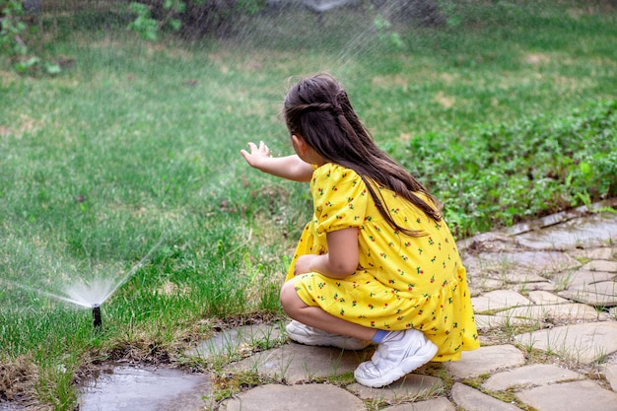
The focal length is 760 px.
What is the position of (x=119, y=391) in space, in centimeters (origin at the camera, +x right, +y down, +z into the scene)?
(-61, 60, 244)

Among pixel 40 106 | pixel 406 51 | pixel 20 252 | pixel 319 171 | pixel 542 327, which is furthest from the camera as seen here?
pixel 406 51

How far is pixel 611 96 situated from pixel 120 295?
614 centimetres

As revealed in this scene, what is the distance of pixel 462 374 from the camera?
257 centimetres

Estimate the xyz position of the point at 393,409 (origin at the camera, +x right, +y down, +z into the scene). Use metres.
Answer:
(0.26, 0.63, 2.33)

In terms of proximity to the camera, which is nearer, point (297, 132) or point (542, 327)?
point (297, 132)

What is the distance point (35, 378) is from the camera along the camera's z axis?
242cm

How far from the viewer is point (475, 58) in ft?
31.4

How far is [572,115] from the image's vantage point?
626cm

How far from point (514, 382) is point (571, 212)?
222 centimetres

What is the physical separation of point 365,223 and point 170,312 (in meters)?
0.91

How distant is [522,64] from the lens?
30.9 ft

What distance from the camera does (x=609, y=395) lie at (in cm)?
238

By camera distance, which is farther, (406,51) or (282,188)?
(406,51)

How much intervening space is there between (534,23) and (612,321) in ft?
30.4

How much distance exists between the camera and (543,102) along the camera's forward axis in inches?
297

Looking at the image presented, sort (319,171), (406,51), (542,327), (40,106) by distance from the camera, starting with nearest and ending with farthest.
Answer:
(319,171) < (542,327) < (40,106) < (406,51)

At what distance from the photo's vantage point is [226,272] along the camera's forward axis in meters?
3.30

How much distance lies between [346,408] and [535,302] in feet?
4.01

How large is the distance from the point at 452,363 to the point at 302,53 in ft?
18.6

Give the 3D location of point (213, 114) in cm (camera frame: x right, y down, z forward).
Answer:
(-84, -80, 668)

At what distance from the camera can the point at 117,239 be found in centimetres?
373
